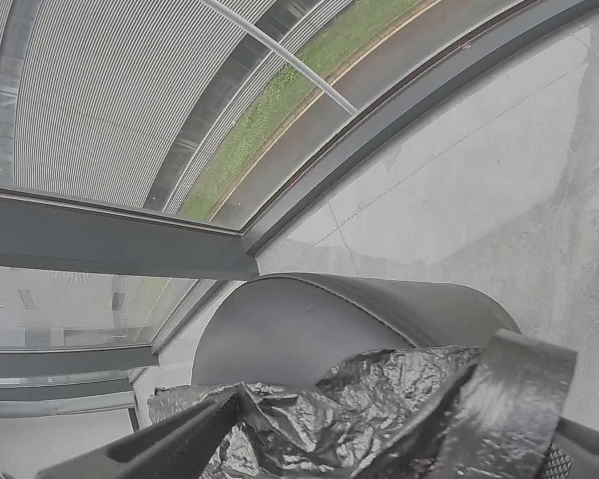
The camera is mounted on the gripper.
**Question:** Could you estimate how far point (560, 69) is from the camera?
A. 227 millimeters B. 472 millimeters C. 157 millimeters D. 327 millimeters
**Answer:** D.

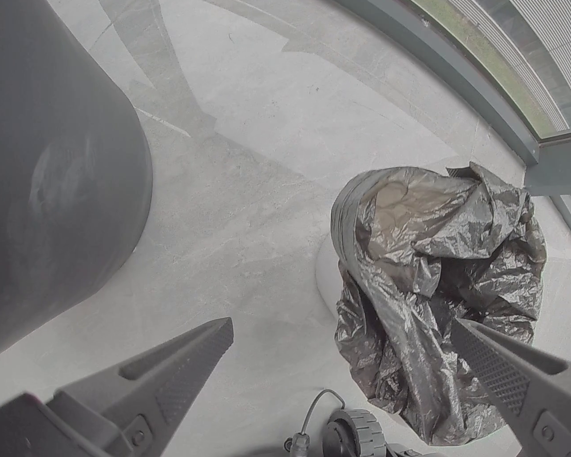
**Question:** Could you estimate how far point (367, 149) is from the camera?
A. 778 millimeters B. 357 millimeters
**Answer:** B.

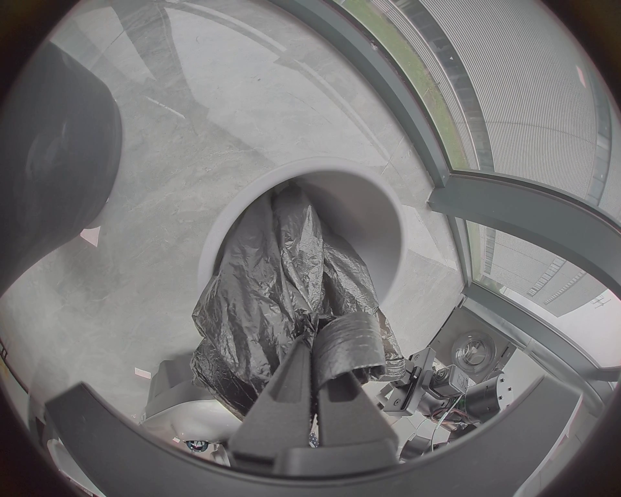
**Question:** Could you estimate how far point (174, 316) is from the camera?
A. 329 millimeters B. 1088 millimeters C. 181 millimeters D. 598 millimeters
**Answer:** A.

